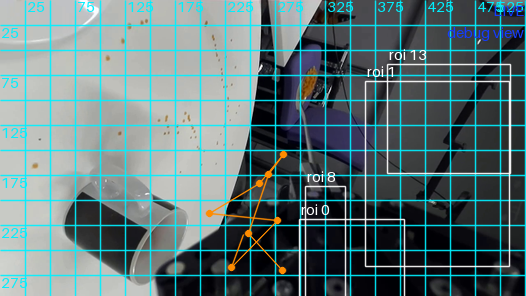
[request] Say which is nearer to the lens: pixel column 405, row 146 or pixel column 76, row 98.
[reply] Pixel column 76, row 98
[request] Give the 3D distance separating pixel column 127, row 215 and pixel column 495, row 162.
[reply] 3.38 m
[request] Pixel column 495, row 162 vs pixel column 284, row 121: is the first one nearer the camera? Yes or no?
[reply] No
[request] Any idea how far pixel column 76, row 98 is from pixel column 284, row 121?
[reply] 1.43 m
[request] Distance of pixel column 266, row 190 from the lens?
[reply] 2.09 m
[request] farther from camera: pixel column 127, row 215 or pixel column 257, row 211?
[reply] Pixel column 127, row 215
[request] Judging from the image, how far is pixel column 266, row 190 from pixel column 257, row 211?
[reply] 2.00 m
